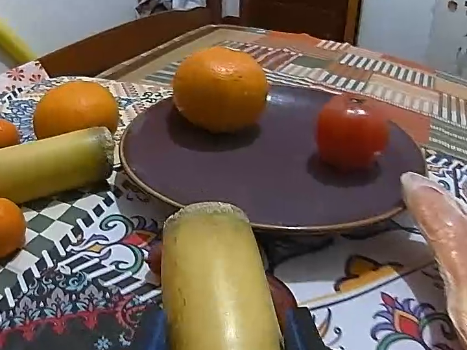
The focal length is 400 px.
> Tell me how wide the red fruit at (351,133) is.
4.4 cm
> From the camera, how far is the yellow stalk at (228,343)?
11.4 cm
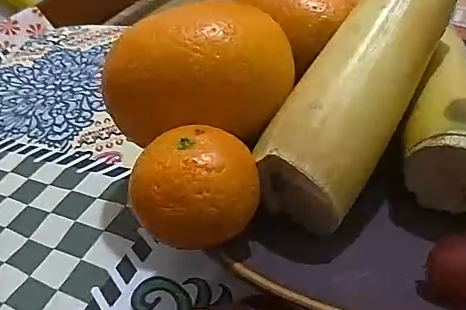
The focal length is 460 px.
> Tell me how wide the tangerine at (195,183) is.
3.3 cm
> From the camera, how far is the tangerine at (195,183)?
10.8 cm
